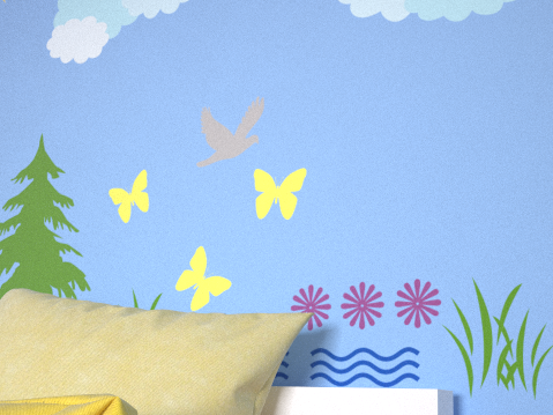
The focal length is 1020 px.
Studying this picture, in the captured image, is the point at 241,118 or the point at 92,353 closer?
the point at 92,353

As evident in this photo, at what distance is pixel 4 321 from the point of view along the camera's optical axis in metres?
1.68

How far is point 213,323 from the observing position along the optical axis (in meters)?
1.56

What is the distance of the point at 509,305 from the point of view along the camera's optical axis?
4.98 ft

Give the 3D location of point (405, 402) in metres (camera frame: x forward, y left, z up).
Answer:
(1.49, -0.18, -0.28)

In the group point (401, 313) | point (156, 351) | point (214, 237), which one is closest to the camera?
point (156, 351)

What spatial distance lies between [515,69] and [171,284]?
73 centimetres

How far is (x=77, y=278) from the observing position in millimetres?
2023

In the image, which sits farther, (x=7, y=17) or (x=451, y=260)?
(x=7, y=17)

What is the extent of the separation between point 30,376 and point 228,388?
301 mm

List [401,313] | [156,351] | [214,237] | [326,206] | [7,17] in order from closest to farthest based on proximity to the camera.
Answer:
[156,351] → [401,313] → [326,206] → [214,237] → [7,17]

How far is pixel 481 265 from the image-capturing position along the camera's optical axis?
155cm

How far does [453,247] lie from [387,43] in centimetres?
37

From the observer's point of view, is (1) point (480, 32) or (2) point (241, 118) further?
(2) point (241, 118)

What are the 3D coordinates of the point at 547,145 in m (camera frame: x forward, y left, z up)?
(1.53, -0.40, 0.09)

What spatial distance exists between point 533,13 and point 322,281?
539 mm

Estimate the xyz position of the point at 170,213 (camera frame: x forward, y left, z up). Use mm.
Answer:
(1919, 200, -11)

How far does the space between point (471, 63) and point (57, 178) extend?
92 cm

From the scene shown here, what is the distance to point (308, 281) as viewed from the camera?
1.72m

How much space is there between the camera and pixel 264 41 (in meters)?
1.87

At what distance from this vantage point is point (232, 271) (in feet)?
5.94

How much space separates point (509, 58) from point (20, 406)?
0.89 metres

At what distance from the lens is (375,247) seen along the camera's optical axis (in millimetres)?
1659
